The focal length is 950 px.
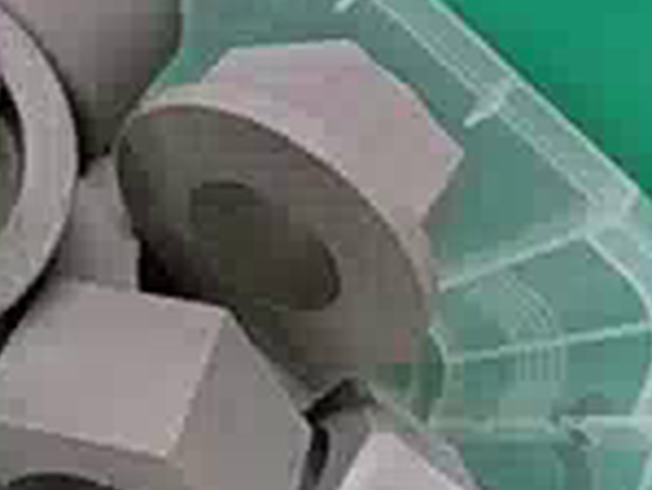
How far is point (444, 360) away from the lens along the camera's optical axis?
0.375m

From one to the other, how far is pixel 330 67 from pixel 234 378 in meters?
0.083

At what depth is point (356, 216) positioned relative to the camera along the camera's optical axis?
0.753 feet

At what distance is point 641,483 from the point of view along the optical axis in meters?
0.252

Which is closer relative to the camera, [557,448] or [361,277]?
[361,277]

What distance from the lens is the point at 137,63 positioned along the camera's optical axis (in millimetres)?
272

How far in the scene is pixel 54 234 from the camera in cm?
23.2

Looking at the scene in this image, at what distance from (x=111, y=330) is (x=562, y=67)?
0.988 feet

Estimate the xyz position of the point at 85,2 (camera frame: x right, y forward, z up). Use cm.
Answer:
(-6.5, 25.4, 6.5)

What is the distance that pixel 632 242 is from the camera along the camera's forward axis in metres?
0.272

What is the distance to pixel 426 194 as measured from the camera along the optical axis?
243 mm

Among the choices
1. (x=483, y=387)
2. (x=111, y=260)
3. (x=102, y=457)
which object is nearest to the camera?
(x=102, y=457)

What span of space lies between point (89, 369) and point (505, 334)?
165 millimetres

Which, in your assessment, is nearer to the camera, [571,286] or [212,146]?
[212,146]

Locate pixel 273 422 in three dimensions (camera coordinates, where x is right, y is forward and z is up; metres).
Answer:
(-0.014, 0.253, -0.048)

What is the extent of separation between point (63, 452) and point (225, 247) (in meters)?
0.076

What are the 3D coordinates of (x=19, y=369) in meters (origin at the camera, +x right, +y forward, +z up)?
(-0.075, 0.230, -0.031)

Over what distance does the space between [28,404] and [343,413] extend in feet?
0.370

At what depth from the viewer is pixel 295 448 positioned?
26.0cm

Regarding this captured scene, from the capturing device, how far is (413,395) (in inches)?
14.73

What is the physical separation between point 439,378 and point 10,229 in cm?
19.9

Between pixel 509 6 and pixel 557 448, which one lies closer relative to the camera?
pixel 557 448

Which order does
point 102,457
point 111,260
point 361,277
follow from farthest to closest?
point 111,260 > point 361,277 > point 102,457
